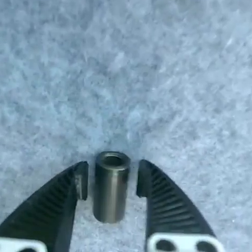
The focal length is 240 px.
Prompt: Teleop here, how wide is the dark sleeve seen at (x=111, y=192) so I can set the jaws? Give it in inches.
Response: Around 0.6 inches, I'd say.

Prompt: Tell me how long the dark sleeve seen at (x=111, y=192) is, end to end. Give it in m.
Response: It measures roughly 0.034 metres.

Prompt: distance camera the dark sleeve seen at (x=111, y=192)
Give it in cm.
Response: I'd say 10.8 centimetres.

